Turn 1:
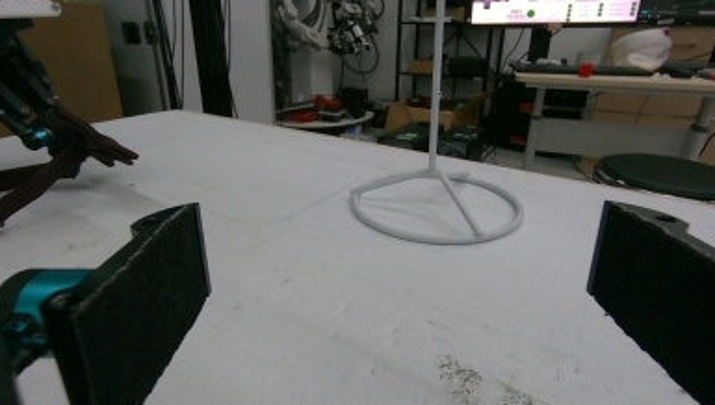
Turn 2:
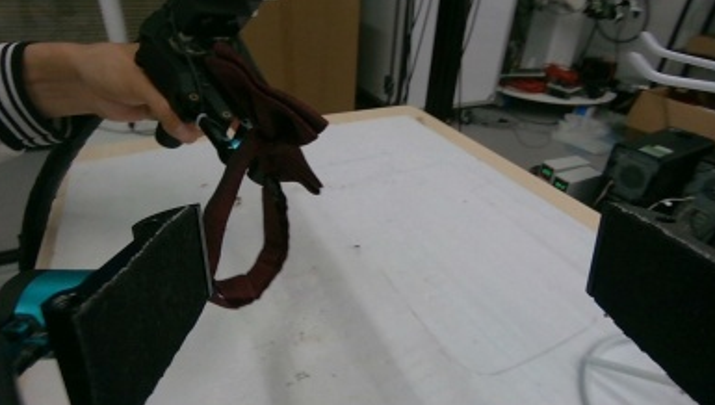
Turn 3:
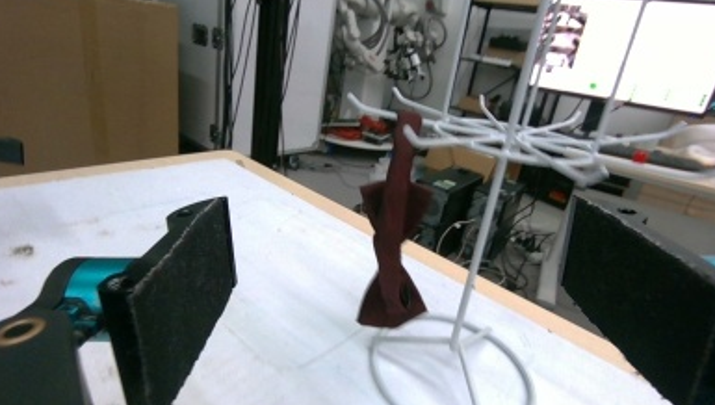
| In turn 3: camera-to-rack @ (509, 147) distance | 25 centimeters |
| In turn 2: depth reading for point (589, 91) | 278 centimeters |
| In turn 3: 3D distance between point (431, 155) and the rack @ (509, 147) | 267 centimeters |
